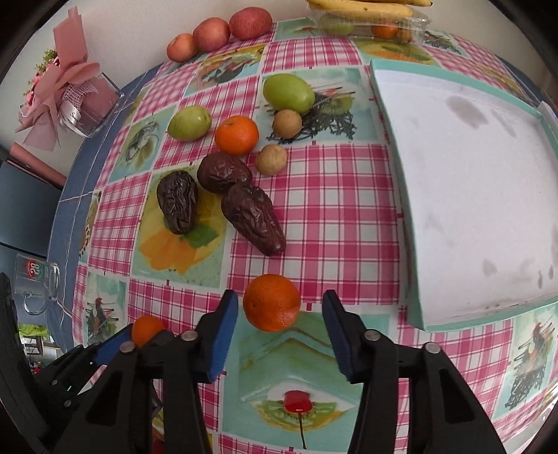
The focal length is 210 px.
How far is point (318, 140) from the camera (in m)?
0.162
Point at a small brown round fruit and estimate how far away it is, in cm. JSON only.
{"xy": [287, 122], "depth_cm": 15.2}
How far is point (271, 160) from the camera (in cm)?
14.9
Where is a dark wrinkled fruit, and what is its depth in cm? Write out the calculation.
Pixel: (247, 207)
Opposite edges: (229, 189), (285, 246)
Span in pixels = sqrt((285 - 229)^2 + (246 - 189)^2) = 80 px
True span ≈ 5.2 cm
Depth = focal length * true span / span in pixels = 210 * 5.2 / 80 = 13.7 cm
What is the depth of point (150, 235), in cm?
18.6
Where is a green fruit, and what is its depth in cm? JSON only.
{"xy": [283, 90], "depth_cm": 15.0}
